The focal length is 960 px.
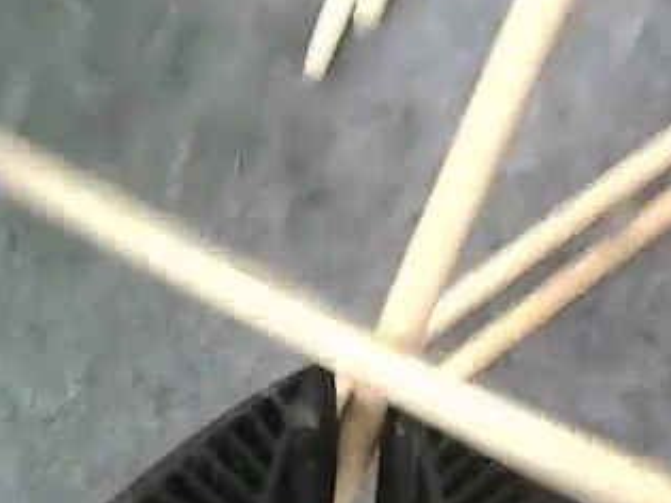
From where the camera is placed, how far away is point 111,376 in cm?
21.2

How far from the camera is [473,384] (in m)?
0.210

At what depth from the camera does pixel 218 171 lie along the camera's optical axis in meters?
0.204

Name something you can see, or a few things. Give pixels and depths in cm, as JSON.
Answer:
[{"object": "chopstick", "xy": [148, 241], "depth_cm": 20.6}]

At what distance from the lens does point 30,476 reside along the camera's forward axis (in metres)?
0.216

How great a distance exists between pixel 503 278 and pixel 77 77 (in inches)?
3.82

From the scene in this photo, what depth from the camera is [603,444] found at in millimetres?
211

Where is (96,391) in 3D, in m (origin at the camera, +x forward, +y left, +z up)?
(0.213, 0.051, -0.030)

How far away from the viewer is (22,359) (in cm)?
21.2

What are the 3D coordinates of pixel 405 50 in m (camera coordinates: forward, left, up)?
(0.198, -0.015, 0.042)

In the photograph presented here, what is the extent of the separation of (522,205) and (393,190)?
0.028 m

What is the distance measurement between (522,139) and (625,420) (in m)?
0.067

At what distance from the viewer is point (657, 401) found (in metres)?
0.209

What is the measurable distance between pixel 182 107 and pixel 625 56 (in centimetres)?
9.3

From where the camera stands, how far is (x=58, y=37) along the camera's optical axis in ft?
0.656
